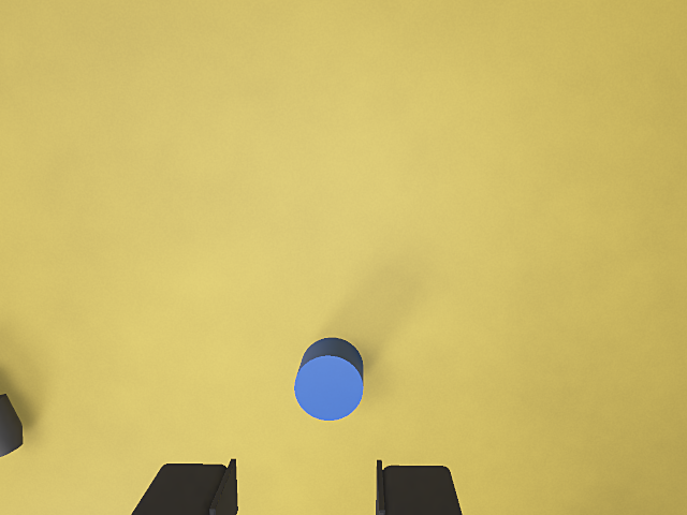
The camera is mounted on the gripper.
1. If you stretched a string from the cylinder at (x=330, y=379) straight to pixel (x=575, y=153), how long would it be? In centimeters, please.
12.2 centimeters
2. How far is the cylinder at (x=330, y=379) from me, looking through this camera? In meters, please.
0.191 meters
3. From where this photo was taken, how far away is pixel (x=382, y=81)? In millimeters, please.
192 millimeters
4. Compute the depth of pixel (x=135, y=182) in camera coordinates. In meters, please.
0.202 meters
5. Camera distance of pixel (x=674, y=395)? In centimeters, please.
20.8 centimeters
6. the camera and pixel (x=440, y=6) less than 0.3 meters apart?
Yep
